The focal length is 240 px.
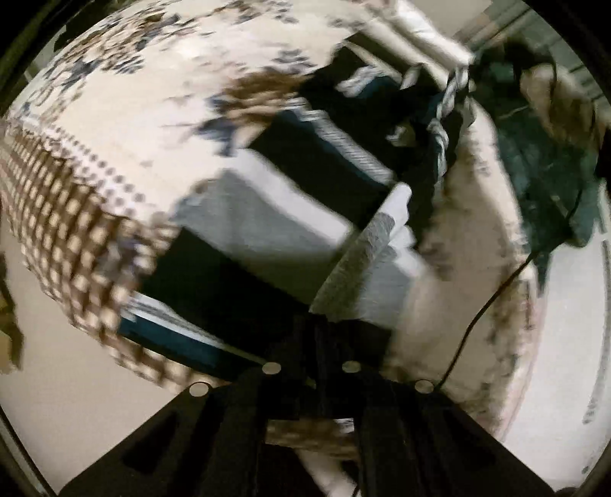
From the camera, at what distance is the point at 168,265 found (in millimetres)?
166

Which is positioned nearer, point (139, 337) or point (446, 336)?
point (139, 337)

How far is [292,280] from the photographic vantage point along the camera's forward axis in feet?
0.637

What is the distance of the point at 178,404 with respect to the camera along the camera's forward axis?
58 mm

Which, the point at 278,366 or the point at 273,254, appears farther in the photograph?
the point at 273,254

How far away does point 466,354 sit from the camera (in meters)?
0.257

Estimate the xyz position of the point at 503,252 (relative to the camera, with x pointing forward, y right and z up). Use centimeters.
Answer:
(32.4, 36.5, 1.6)

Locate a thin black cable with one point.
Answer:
[477, 317]

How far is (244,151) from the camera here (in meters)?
0.198

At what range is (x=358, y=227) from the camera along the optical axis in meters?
0.220

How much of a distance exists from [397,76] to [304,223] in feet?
0.815

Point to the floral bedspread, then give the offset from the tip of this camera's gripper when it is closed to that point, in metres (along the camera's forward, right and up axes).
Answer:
(126, 126), offset (0.033, -0.192, 0.178)

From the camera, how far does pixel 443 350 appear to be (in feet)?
0.795

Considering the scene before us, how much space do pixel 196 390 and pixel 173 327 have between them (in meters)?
0.118

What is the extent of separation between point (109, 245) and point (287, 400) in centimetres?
19.4

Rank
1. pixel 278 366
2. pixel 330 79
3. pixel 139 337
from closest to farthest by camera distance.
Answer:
pixel 278 366, pixel 139 337, pixel 330 79

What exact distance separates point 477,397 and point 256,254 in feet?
1.309

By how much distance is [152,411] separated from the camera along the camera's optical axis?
0.487ft

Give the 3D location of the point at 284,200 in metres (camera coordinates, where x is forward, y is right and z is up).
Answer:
(0.202, -0.020, 0.054)

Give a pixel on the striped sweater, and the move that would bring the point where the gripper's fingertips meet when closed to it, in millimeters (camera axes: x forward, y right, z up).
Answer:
(290,214), offset (72, -14, 75)

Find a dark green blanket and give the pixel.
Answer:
(535, 172)
